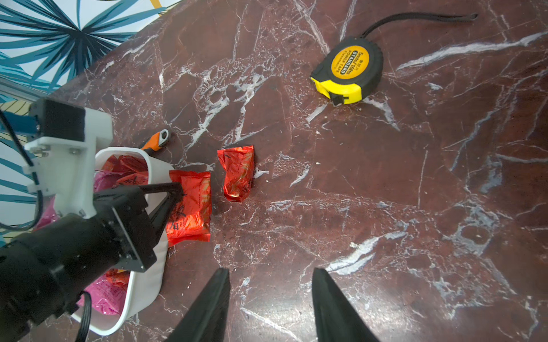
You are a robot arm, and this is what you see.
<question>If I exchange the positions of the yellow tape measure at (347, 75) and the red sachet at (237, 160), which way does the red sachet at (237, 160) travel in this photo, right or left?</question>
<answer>right</answer>
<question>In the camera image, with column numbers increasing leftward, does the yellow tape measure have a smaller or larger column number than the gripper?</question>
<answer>smaller</answer>
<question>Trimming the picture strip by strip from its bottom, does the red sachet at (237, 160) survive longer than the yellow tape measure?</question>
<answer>no</answer>
